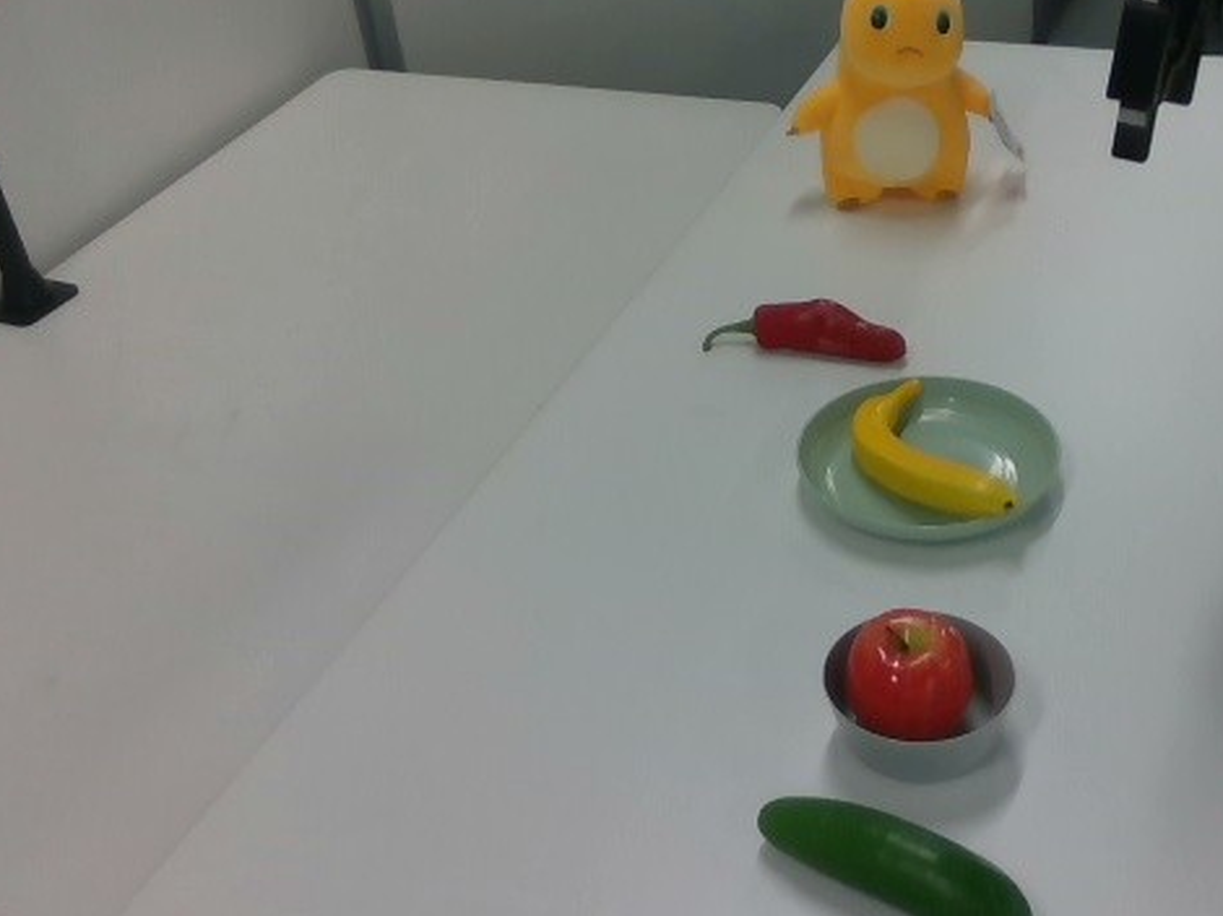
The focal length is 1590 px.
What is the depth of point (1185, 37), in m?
0.922
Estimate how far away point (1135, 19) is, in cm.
89.2
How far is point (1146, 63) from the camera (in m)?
0.900
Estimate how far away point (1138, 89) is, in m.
0.911
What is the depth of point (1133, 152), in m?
0.949
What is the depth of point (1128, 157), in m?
0.960
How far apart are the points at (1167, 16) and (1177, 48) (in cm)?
4.1
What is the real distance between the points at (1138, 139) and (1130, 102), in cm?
3.4
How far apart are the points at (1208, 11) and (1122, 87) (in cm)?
9.2
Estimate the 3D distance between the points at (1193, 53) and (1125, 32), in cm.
12.5
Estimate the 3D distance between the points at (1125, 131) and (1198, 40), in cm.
10.1
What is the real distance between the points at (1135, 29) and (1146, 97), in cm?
3.9
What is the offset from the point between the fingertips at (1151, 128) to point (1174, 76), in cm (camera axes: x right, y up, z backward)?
2.0, 3.8, -2.0
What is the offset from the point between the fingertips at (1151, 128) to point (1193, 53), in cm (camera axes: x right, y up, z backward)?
2.8, 4.9, -0.6
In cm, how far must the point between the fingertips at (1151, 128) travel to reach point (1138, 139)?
5.9
